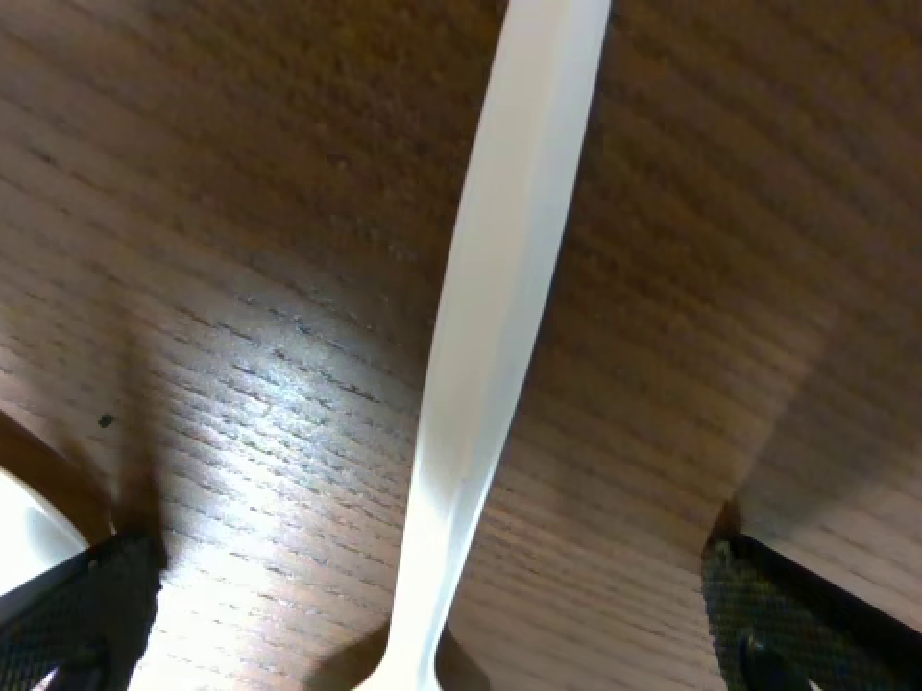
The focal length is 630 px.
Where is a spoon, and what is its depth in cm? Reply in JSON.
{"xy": [540, 89], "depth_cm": 6.0}
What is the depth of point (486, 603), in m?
0.103
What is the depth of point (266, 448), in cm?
8.4
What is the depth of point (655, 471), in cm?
8.7
